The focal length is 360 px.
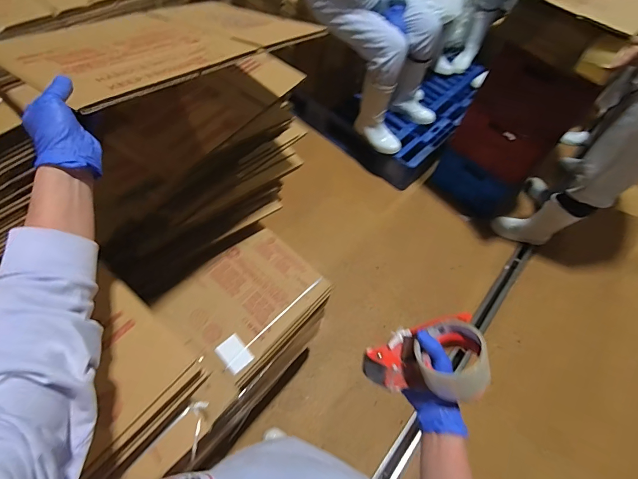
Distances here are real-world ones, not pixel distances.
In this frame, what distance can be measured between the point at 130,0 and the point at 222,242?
1.742ft

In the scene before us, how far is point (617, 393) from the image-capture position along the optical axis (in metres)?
1.396

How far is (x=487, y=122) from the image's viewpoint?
1.524 meters

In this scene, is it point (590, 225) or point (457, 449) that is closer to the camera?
point (457, 449)

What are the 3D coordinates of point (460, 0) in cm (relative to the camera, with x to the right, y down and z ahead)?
(62.3, -105.1, 156.7)

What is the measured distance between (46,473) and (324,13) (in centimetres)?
156.0

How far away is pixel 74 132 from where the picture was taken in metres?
0.367

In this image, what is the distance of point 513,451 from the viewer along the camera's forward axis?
1232 mm

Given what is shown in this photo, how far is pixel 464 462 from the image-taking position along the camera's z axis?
40.6 cm

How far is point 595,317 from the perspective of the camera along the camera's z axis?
1.479m

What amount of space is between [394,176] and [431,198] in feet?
0.707

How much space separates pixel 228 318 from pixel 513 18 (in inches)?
50.61

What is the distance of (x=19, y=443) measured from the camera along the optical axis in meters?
0.236

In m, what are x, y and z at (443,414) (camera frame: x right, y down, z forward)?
(0.154, 0.216, 0.441)

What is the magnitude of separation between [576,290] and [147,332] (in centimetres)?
169.3

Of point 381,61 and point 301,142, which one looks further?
point 301,142

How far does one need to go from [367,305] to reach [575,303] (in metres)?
0.881

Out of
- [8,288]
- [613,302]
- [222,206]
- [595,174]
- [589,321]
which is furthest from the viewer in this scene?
[613,302]

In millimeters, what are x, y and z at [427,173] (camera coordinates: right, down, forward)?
(550, -334, 1805)

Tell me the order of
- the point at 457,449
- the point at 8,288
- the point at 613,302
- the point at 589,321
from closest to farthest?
1. the point at 8,288
2. the point at 457,449
3. the point at 589,321
4. the point at 613,302

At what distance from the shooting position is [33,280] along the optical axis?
1.008 ft

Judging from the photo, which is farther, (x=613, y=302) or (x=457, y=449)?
(x=613, y=302)

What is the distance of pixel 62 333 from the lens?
306 millimetres
